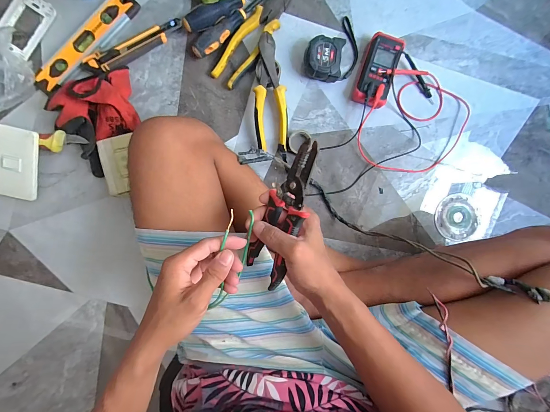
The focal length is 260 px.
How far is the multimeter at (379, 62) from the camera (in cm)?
46.8
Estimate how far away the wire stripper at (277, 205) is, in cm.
30.1
